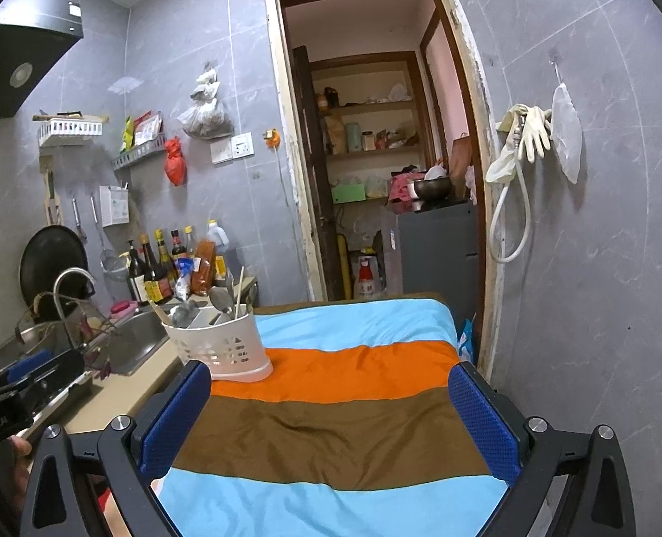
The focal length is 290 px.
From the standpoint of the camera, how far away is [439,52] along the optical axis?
136.7 centimetres

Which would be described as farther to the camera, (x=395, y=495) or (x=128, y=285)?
(x=128, y=285)

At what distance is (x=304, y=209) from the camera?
1.019 metres

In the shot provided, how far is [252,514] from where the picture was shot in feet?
0.689

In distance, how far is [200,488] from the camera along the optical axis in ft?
0.801

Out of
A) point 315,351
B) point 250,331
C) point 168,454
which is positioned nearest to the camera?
point 168,454

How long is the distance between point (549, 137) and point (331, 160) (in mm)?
1850

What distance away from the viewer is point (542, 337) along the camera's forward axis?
2.657ft

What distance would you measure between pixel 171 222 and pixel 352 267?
4.763ft

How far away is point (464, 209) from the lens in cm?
130.5

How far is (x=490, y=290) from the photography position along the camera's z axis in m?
1.042

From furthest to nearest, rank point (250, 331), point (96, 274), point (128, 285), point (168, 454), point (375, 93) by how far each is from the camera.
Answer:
point (375, 93) > point (128, 285) > point (96, 274) > point (250, 331) > point (168, 454)

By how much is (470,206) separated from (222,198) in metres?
1.161

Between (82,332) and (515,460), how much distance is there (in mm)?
763

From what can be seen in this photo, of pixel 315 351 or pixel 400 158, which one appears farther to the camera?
pixel 400 158

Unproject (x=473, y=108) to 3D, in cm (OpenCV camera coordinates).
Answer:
(54.6, -61.8, 87.1)

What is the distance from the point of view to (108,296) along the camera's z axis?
0.865 metres

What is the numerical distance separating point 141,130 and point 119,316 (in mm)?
746

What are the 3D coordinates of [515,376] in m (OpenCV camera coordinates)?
(0.832, 0.476, 1.016)

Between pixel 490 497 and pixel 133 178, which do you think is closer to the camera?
pixel 490 497

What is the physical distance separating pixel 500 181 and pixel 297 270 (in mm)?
805

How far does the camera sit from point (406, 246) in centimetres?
136.1

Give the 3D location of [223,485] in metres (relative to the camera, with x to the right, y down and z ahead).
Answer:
(-0.129, 0.260, 0.251)
